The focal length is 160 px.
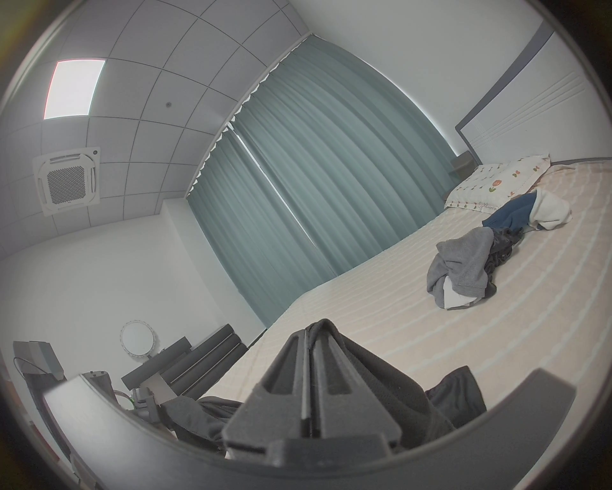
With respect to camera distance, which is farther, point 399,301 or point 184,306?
point 184,306

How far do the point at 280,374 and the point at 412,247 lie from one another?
3.470 feet

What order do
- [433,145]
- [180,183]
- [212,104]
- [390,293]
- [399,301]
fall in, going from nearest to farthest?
[399,301] → [390,293] → [433,145] → [212,104] → [180,183]

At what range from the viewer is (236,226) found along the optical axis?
226.0 centimetres

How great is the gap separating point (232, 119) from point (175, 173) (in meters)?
1.208

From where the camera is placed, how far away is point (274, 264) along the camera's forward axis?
2.125m

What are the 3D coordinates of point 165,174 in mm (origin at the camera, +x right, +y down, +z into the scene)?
(-2120, -1066, 1917)

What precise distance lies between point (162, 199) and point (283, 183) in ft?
7.499

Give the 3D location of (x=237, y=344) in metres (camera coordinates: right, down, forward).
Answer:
(-1.012, 1.475, 2.128)

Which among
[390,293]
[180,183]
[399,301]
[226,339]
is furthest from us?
[180,183]

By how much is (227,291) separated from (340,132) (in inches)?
104.17

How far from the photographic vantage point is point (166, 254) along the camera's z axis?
225.6 cm

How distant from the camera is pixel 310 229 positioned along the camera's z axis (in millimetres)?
1799

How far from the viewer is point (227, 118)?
1.835 metres

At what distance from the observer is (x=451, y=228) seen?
69.6 cm

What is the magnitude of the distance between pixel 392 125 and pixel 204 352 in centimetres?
334.2

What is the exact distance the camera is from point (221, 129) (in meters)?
1.924

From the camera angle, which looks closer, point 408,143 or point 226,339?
point 408,143

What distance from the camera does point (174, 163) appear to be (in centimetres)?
188.4

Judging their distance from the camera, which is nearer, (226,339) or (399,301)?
(399,301)

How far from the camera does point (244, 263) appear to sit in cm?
236.8

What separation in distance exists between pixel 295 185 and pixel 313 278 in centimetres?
108.9

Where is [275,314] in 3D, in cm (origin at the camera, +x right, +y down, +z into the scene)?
(-45.3, 103.3, 236.0)
